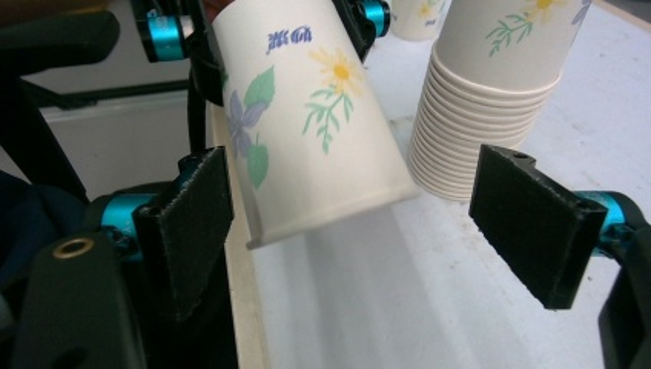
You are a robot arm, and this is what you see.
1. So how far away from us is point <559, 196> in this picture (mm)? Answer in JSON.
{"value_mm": 75}
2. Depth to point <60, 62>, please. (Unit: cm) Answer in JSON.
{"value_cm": 33.5}
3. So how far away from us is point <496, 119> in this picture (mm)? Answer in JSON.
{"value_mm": 187}
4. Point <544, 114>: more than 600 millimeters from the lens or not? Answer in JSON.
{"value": false}
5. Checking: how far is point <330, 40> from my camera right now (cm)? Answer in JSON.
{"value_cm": 12.6}
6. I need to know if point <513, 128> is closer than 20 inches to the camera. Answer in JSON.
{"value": true}
